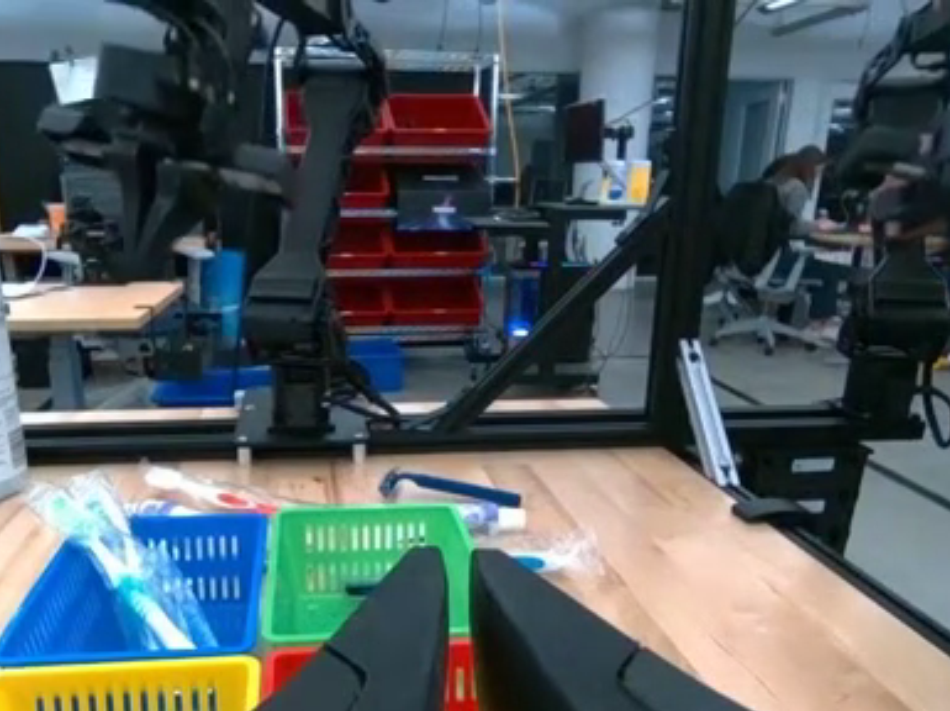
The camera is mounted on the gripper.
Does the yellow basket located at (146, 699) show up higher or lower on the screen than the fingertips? Lower.
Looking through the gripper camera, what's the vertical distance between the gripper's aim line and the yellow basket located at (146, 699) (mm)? Down: 155 millimeters.
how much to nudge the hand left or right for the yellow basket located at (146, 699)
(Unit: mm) Left: 111 millimeters.
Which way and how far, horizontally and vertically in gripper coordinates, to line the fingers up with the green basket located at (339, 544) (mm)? Left: 41 millimeters; down: 166 millimeters.
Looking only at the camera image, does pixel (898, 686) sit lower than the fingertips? Yes.
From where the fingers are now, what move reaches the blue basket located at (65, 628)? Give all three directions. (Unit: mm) Left: 170 millimeters; down: 161 millimeters; forward: 245 millimeters.
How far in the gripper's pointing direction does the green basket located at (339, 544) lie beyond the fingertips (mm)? Roughly 350 millimeters.
